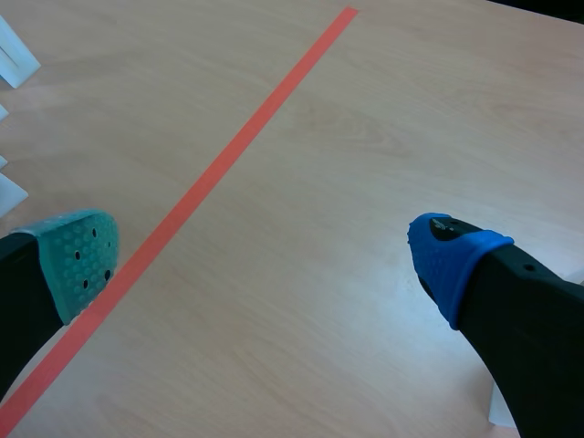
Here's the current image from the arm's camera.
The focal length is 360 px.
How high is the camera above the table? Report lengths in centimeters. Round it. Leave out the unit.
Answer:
30
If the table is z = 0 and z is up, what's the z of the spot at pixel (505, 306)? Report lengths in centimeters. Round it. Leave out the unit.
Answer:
23
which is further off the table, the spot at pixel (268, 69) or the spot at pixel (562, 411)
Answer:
spot at pixel (562, 411)
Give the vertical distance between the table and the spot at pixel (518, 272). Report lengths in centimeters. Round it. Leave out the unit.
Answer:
23
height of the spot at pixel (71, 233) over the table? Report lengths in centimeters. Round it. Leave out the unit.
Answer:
22
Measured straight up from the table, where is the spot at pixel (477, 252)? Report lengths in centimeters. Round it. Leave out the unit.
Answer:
22
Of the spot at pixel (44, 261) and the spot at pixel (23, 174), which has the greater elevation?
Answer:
spot at pixel (44, 261)
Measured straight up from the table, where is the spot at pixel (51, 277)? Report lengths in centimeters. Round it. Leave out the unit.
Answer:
22
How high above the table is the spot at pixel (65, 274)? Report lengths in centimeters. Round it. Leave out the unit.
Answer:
22
